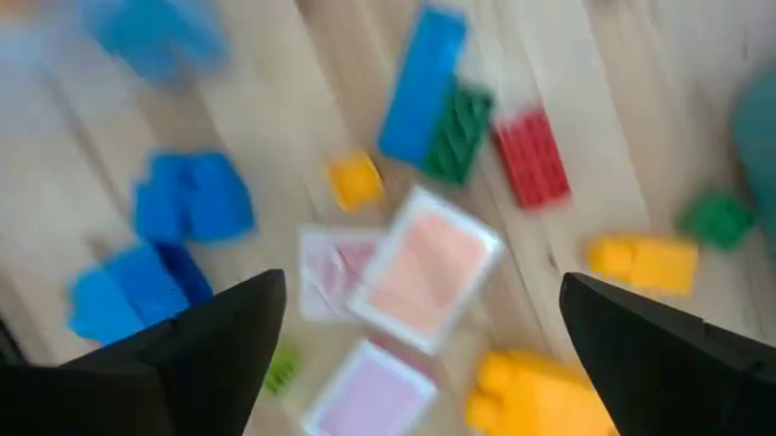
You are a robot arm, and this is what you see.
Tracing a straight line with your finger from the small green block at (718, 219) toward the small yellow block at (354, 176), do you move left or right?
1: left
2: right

1: left

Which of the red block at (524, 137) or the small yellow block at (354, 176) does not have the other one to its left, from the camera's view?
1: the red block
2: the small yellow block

2: the small yellow block

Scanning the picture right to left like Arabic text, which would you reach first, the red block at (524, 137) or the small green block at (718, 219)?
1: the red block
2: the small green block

2: the small green block

